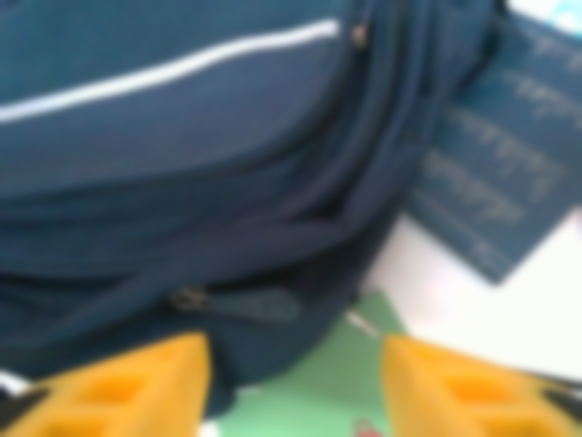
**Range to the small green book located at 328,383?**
The small green book located at 328,383 appears at a camera distance of 15.3 cm.

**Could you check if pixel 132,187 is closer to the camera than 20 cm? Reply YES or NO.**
YES

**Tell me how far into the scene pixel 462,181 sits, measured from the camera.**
The depth of pixel 462,181 is 17.4 cm.

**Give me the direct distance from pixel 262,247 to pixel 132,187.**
The distance of pixel 262,247 from pixel 132,187 is about 6.6 cm.

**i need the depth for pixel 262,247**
From the look of it, pixel 262,247 is 12.4 cm from the camera.

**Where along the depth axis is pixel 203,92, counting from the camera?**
The distance between the lens and pixel 203,92 is 15.4 cm.

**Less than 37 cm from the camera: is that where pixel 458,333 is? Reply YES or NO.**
YES

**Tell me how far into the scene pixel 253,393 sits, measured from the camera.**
Pixel 253,393 sits 15.8 cm from the camera.

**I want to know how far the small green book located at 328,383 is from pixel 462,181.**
In the real scene, the small green book located at 328,383 and pixel 462,181 are separated by 11.3 cm, point to point.

